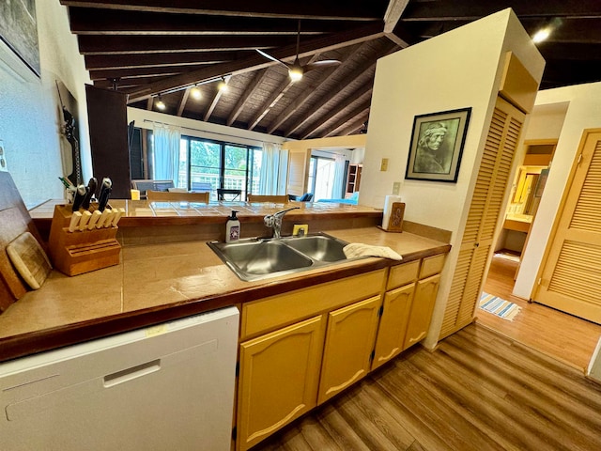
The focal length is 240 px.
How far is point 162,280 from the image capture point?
0.83 m

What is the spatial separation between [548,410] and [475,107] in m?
1.89

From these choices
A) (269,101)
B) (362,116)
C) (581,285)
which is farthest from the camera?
(362,116)

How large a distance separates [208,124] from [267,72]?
2341mm

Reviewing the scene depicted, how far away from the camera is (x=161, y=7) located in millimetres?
1784

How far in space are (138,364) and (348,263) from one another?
2.83 ft

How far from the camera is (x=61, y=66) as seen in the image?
1.62m

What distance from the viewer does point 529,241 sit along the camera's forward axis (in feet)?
8.96

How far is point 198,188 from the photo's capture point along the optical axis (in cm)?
624

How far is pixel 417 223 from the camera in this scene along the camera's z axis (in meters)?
1.85

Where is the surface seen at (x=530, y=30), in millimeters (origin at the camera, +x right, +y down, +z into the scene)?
(2287, -1941, 2342)

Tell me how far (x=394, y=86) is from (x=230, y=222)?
5.60ft

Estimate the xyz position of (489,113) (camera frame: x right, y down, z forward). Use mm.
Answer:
(1162, -689, 1444)

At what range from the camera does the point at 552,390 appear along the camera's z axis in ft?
5.12

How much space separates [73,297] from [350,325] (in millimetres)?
1115

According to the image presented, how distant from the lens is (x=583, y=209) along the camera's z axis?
7.80ft

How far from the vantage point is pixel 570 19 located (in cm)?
209

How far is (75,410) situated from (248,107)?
617cm

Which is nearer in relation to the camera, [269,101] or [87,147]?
[87,147]

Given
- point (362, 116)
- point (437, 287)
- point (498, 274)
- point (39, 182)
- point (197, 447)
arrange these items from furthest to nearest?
1. point (362, 116)
2. point (498, 274)
3. point (437, 287)
4. point (39, 182)
5. point (197, 447)

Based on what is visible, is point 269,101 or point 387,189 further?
point 269,101

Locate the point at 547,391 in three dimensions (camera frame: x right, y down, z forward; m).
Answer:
(1.63, 1.09, 1.55)

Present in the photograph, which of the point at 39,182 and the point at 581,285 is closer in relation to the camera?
the point at 39,182
